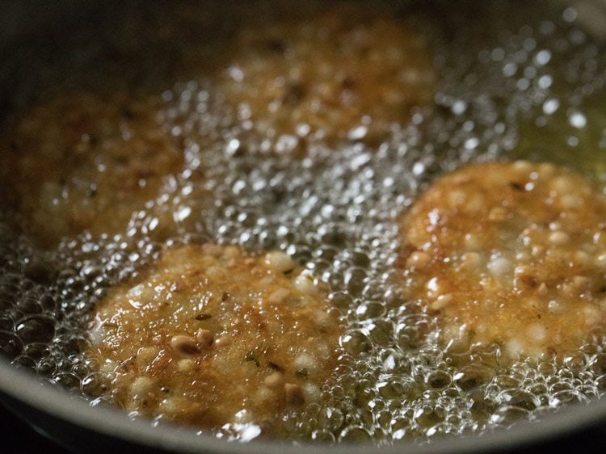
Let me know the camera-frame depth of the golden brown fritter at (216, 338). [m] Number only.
0.274

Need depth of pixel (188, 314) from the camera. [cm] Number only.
27.9

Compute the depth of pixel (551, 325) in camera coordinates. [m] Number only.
0.280

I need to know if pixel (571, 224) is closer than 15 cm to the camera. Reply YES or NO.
NO

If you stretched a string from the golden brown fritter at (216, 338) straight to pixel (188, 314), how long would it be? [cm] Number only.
1.1

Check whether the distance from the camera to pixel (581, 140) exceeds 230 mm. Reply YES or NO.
YES

